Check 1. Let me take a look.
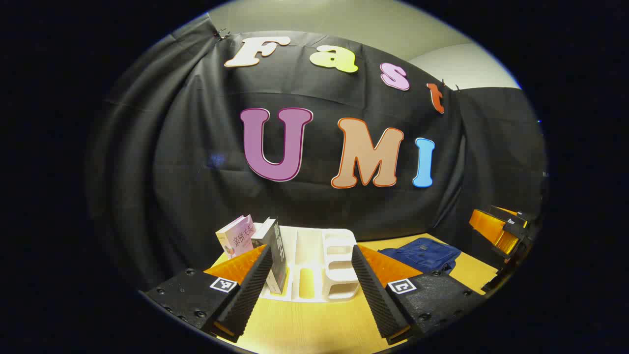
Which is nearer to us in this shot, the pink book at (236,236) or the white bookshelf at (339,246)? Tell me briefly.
The pink book is nearer the lens.
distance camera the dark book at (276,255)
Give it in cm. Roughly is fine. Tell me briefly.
The dark book at (276,255) sits about 36 cm away.
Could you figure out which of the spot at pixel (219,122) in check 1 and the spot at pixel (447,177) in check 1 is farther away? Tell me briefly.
The farther one is the spot at pixel (447,177) in check 1.
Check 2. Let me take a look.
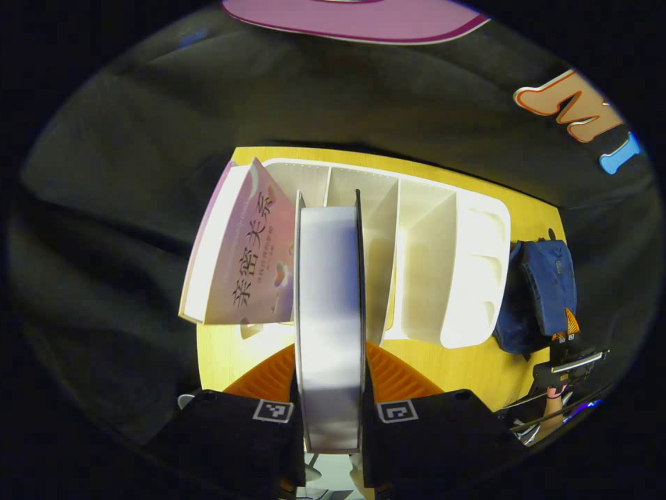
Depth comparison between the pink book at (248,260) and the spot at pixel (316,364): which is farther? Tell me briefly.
My answer is the pink book at (248,260).
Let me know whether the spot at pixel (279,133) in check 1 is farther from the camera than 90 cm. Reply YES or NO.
NO
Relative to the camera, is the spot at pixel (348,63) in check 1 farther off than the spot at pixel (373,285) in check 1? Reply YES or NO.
YES
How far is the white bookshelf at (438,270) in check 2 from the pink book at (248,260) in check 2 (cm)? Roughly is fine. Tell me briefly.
24 cm
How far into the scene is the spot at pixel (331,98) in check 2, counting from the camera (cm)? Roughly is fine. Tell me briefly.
24 cm.
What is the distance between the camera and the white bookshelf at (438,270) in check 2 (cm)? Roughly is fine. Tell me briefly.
I'd estimate 27 cm.
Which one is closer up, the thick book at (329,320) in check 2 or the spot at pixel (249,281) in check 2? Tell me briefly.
The thick book at (329,320) in check 2 is closest.
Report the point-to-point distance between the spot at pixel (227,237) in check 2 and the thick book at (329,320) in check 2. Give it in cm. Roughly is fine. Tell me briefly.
10 cm or so.
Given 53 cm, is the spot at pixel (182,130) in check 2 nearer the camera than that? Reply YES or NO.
YES
